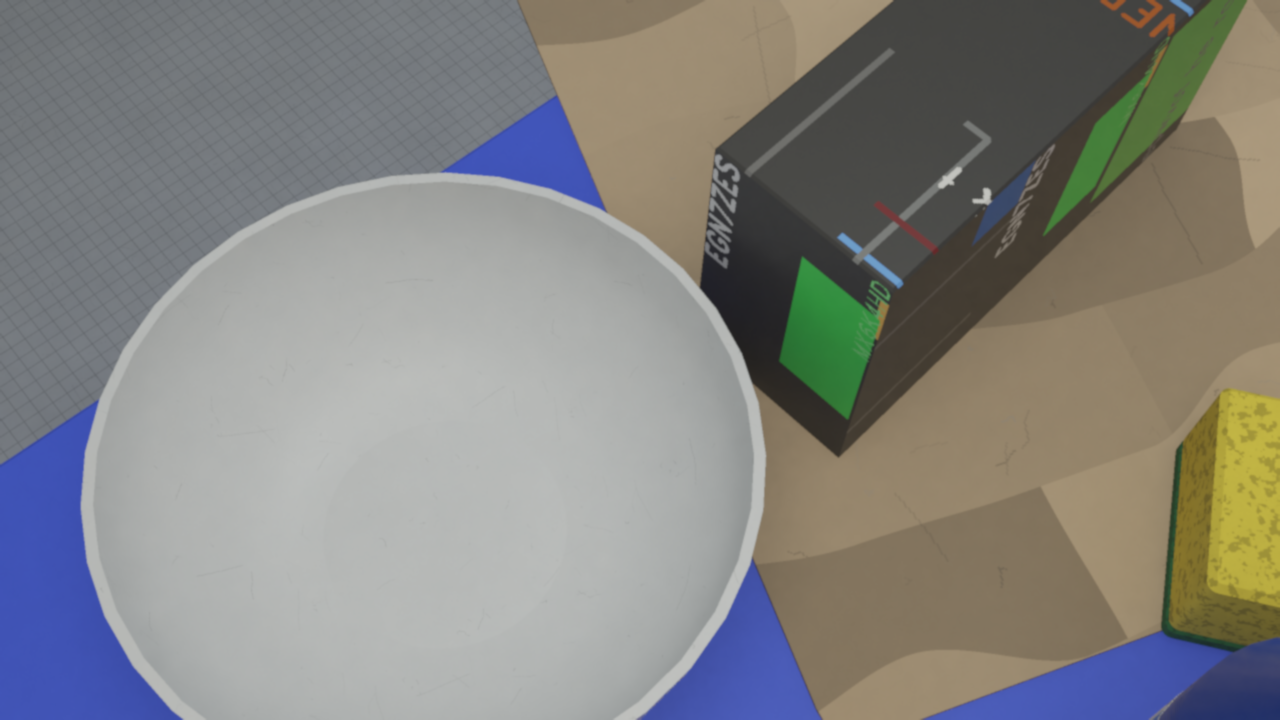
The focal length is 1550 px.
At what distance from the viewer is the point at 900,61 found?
408mm

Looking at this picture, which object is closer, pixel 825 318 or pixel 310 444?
pixel 825 318

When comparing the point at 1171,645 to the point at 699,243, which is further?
the point at 699,243

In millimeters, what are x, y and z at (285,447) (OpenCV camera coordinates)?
(-103, 25, 452)

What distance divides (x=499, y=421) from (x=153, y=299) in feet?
2.841

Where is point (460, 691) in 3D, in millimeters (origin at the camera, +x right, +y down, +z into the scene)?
(-49, 90, 423)

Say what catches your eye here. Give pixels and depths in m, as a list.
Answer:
- bowl [424, 465]: 0.456 m

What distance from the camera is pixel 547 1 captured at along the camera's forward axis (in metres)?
0.542

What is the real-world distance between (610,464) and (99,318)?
898 millimetres

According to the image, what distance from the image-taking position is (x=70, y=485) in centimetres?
45.5

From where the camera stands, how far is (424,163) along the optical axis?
1.320m

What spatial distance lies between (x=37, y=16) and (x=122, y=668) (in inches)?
43.45

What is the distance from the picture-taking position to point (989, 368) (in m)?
0.478

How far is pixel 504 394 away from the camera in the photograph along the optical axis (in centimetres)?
46.6

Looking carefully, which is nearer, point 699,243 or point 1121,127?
point 1121,127

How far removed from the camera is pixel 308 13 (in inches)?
54.82

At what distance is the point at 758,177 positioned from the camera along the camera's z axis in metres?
0.390

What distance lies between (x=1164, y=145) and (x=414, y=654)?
29.7cm
